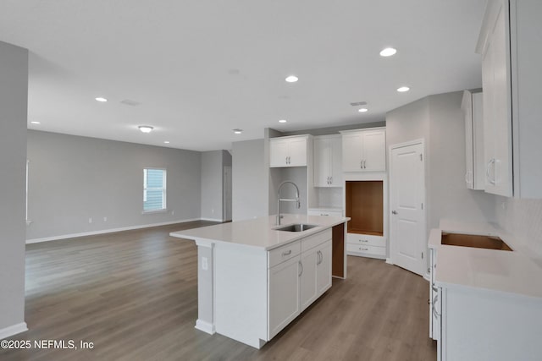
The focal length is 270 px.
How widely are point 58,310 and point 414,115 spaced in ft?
17.4

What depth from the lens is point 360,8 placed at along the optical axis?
6.50 feet

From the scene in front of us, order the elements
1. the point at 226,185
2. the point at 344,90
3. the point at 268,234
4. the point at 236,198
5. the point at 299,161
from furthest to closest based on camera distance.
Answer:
the point at 226,185 → the point at 236,198 → the point at 299,161 → the point at 344,90 → the point at 268,234

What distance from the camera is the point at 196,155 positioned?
10.4m

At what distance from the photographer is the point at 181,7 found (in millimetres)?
1953

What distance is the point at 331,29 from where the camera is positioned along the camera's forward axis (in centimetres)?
224

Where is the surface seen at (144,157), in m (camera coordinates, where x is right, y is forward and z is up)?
(-4.02, 8.63, 0.73)

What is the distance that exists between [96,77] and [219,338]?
10.4 ft

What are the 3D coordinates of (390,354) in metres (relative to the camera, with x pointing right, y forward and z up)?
(0.96, 2.19, -1.40)

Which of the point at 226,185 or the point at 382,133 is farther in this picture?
the point at 226,185

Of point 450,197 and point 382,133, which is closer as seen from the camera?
point 450,197

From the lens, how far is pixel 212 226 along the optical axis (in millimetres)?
2906

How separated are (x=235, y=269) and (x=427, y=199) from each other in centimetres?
305

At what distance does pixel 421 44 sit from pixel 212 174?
8.63 m

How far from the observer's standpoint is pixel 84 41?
7.91ft

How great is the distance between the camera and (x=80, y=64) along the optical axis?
288 cm

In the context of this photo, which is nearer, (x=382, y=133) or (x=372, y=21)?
(x=372, y=21)

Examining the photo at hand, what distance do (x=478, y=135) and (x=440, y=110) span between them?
1.08m

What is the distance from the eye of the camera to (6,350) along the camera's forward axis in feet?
7.34

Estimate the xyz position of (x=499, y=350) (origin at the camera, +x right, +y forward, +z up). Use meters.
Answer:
(1.05, 1.25, -0.79)

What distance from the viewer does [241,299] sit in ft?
7.61

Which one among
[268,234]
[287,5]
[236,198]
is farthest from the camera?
[236,198]

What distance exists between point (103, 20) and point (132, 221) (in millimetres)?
7345
